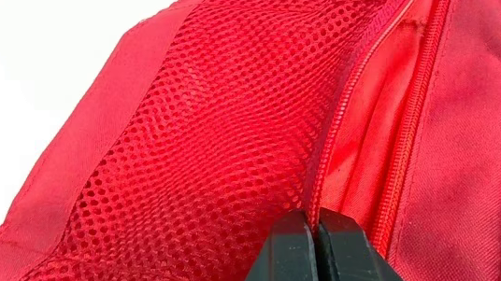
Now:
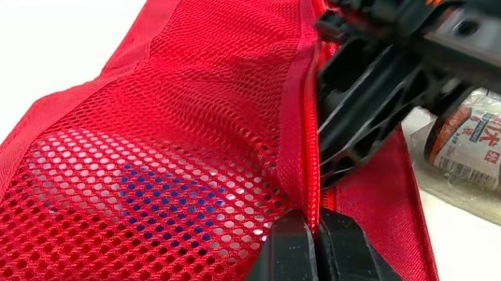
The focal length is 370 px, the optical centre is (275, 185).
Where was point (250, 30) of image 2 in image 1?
out of view
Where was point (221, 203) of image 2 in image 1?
moved
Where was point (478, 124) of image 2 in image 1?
out of view
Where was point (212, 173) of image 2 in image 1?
moved
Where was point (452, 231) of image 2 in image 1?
out of view
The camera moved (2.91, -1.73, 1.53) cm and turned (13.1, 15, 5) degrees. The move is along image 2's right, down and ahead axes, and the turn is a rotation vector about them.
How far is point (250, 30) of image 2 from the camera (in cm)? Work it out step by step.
In image 1: out of view, so can't triangulate
Estimated depth ≈ 22.1 cm
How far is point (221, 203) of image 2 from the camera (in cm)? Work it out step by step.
In image 1: it moved, so can't triangulate
Estimated depth ≈ 12.2 cm
